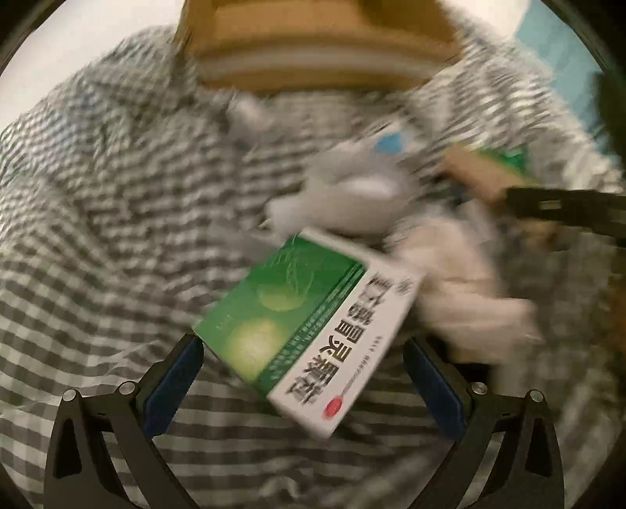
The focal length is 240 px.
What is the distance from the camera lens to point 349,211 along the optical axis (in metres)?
0.170

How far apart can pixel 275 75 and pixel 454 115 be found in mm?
228

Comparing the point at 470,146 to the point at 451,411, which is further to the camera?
the point at 470,146

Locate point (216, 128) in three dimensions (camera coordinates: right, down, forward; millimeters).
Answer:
(-90, -141, 203)

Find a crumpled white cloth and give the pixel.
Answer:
[469, 293]

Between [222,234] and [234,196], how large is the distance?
0.036 metres

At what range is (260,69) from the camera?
0.558 feet

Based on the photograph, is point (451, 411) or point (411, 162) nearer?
point (451, 411)

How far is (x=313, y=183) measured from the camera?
177 mm

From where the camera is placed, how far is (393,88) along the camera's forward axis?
8.56 inches

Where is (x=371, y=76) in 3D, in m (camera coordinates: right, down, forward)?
(0.072, -0.206, 0.192)

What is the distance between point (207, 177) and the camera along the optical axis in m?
0.191

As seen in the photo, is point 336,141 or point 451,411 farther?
point 336,141

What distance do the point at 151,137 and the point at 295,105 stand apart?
0.526 ft

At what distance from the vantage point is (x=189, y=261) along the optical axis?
178 millimetres

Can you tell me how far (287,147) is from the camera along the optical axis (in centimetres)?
20.8

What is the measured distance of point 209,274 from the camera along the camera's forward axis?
17.5cm
